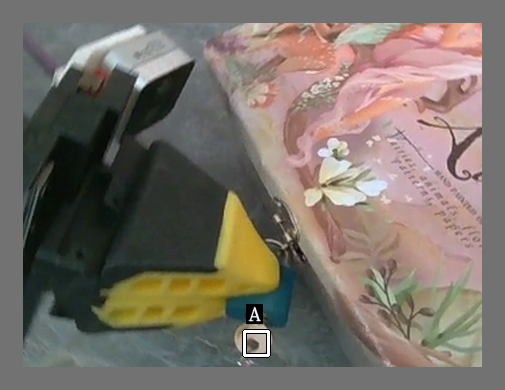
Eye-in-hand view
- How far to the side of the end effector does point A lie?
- 7 millimeters left
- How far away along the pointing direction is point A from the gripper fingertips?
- Roughly 88 millimeters
